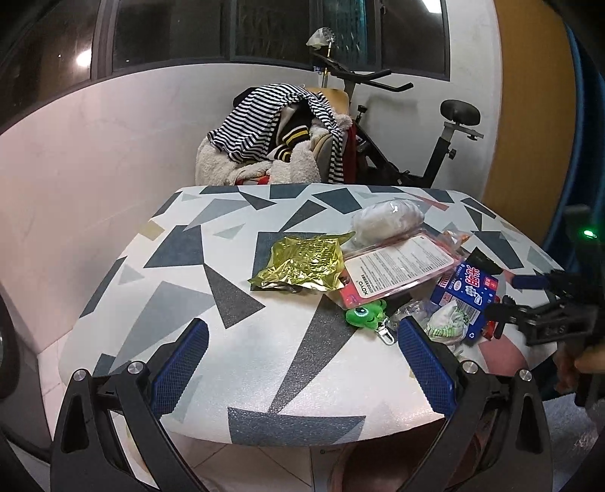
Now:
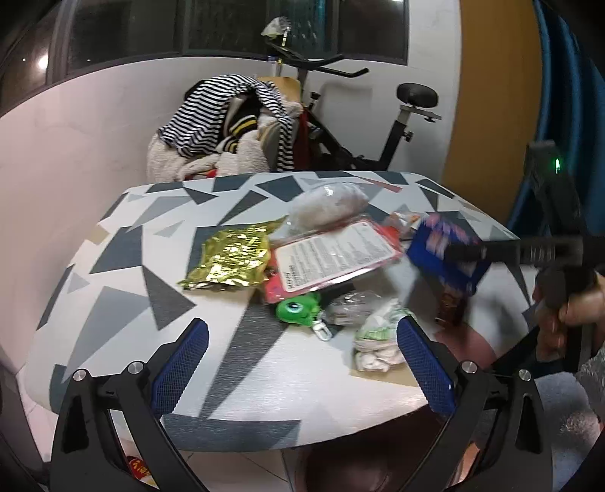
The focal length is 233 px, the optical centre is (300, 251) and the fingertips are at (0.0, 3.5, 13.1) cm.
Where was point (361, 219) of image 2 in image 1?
[418, 233]
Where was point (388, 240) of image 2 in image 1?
[446, 251]
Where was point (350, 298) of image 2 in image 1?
[412, 306]
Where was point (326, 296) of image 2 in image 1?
[390, 304]
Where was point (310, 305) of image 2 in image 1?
[376, 311]
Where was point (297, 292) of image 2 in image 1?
[372, 298]
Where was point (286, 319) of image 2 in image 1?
[354, 323]
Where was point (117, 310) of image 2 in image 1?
[178, 306]
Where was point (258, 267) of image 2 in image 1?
[334, 274]
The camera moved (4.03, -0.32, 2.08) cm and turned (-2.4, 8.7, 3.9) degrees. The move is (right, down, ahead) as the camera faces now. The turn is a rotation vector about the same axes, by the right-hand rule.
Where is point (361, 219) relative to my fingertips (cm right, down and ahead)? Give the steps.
In image 1: (418, 233)
Lens distortion: too large to triangulate
Estimated depth ≈ 31.6 cm
Right of the camera ≈ 8.5 cm
Down from the camera ≈ -4.4 cm
From the fingertips = (right, down, depth) − fingertips = (8.5, -4.4, 31.6) − (0.0, 3.5, 13.1) = (8.5, -7.9, 18.5) cm
Between the fingers? no
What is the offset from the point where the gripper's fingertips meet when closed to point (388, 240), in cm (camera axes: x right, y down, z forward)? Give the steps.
In image 1: (446, 251)
Lens distortion: too large to triangulate
Estimated depth ≈ 25.9 cm
Right of the camera ≈ 10.3 cm
Down from the camera ≈ -1.2 cm
From the fingertips = (right, down, depth) − fingertips = (10.3, -1.2, 25.9) − (0.0, 3.5, 13.1) = (10.3, -4.7, 12.8) cm
Between the fingers? no
